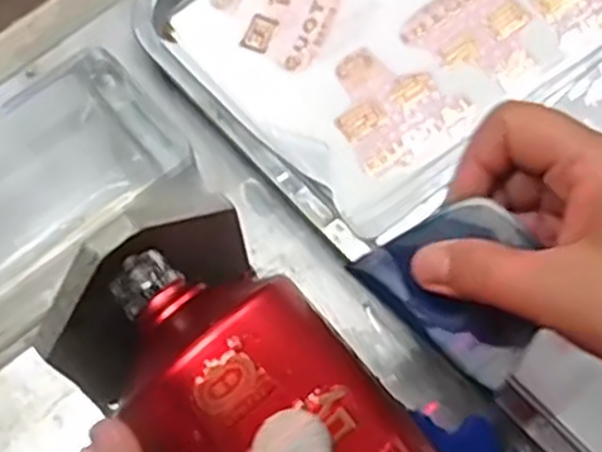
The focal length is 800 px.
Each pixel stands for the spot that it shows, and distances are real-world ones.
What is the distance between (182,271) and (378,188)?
157mm

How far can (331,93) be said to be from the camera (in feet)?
1.481

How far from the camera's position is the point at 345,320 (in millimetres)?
410

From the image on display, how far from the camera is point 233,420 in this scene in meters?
0.249

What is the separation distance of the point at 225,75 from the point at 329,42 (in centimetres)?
6.3

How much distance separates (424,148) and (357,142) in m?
0.036

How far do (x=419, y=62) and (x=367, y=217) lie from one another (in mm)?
102

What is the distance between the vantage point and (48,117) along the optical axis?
0.399 meters

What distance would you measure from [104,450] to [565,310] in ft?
0.526

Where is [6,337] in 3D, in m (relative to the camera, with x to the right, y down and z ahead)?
(-0.144, 0.055, 0.385)

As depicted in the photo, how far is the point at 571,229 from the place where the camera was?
0.286 metres

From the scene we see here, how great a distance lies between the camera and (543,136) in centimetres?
29.4

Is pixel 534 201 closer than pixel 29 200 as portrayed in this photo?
Yes

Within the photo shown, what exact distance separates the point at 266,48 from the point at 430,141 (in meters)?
0.107

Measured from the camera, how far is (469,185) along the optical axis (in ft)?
1.026

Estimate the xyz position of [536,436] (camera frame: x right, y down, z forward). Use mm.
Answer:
(106, 94, 361)

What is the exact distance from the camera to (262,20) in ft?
1.542

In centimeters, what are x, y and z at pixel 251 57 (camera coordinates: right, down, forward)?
(-2.9, -9.4, 45.9)

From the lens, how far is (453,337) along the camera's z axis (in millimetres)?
322
